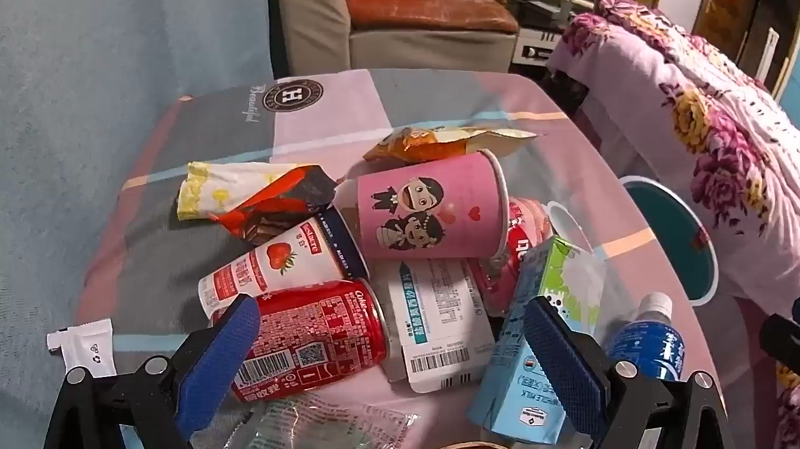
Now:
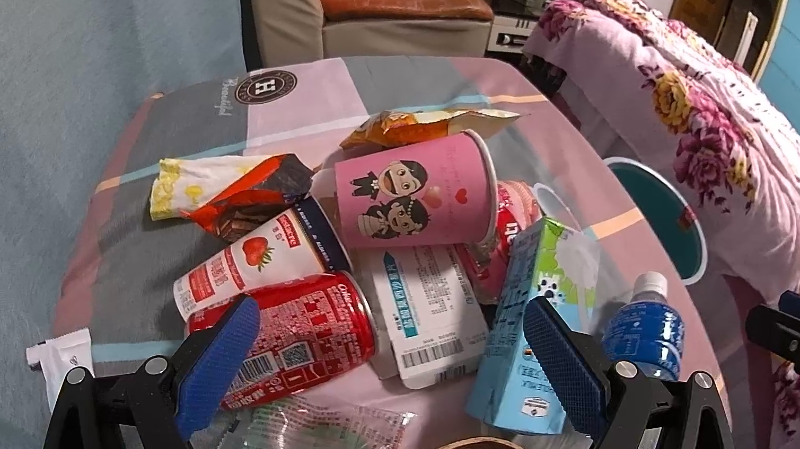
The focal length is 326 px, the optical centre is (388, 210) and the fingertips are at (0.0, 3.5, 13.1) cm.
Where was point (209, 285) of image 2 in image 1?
[233, 285]
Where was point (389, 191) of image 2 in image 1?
[407, 206]
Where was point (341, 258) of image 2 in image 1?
[359, 266]
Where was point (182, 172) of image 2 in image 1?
[209, 176]
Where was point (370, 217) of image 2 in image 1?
[388, 229]
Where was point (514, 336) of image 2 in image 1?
[517, 348]
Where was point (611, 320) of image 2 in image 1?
[614, 337]
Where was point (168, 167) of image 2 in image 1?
[197, 170]
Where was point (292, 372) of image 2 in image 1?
[307, 370]
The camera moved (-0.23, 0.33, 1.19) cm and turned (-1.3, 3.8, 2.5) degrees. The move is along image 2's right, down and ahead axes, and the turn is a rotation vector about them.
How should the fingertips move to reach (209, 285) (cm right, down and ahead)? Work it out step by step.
Same point in image 1: (233, 285)
Lens distortion: too large to triangulate
Estimated depth ≈ 16.6 cm
Right of the camera ≈ -10.5 cm
Down from the camera ≈ 4.4 cm
Offset = (right, down, depth) − fingertips = (-10.5, 4.4, 16.6) − (0.0, 3.5, 13.1) = (-10.5, 0.9, 3.5) cm
Between the fingers? no
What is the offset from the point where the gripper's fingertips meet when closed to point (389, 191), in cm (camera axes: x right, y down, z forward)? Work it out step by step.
Same point in image 1: (407, 206)
Lens distortion: small
Corrected for the turn = (407, 206) rotated by (1.3, -3.8, -2.5) degrees = (385, 198)
Shift in y = 198 − 191 = 7 px, too small to triangulate
Estimated depth ≈ 17.2 cm
Right of the camera = (x − centre x) × depth ÷ focal length = (389 − 388) × 17.2 ÷ 326 = 0.1 cm
Down from the camera = (y − centre y) × depth ÷ focal length = (191 − 210) × 17.2 ÷ 326 = -1.0 cm
Offset = (right, down, depth) − fingertips = (0.1, -1.0, 17.2) − (0.0, 3.5, 13.1) = (0.1, -4.5, 4.1) cm
Between the fingers? no
